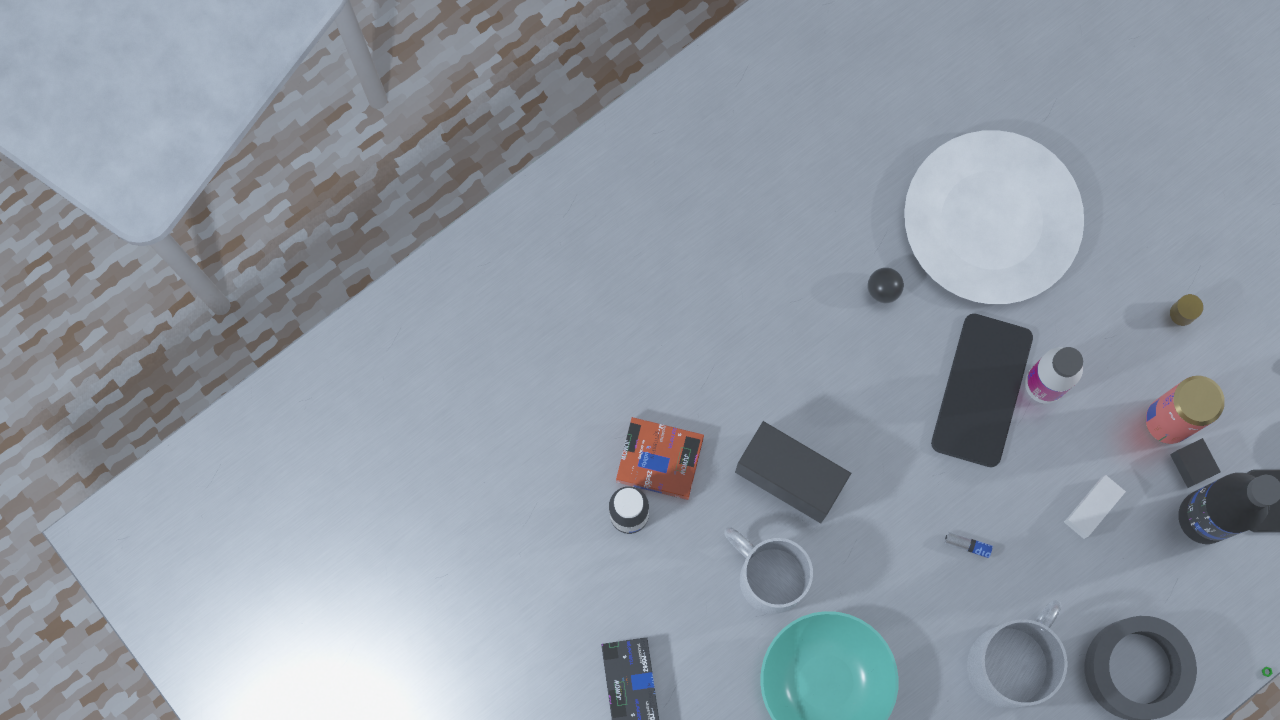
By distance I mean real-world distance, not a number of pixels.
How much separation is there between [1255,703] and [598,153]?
1.280 metres

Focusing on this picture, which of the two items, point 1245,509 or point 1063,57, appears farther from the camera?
point 1063,57

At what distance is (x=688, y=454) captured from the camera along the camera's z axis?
229.7 cm

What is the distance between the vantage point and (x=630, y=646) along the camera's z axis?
2249mm

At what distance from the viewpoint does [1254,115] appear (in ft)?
7.858

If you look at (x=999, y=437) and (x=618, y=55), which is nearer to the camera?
(x=999, y=437)

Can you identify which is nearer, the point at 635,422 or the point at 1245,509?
the point at 1245,509

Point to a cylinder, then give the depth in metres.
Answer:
(1186, 310), 2.317 metres

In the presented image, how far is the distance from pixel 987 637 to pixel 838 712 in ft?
0.612

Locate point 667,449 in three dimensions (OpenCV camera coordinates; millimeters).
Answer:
(30, 97, 2298)

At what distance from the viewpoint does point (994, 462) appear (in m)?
2.313

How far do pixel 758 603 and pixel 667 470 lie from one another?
180 millimetres

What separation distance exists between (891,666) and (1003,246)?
1.600ft

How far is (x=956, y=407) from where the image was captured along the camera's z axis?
2.325 m

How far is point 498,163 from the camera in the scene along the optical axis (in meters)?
3.100

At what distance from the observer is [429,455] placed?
91.52 inches

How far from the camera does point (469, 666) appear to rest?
7.485 ft

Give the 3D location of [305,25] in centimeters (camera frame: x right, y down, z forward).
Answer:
(-41.9, -41.9, 265.8)

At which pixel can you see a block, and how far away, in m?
(792, 472), 2.239 m
